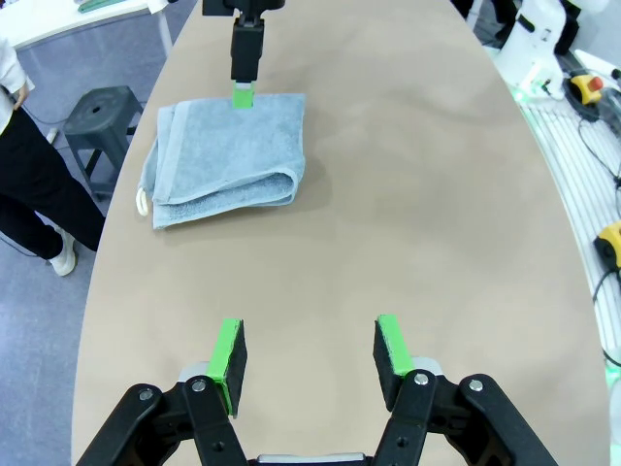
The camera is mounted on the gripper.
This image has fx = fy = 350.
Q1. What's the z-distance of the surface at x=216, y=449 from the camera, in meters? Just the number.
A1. 0.073

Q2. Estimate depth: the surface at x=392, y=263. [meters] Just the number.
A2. 0.354

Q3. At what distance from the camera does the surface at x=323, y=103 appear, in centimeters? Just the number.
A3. 46.4

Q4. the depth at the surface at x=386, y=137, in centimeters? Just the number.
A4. 43.7

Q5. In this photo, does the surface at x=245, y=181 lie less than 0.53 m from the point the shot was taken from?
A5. yes

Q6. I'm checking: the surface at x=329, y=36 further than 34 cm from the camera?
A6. yes

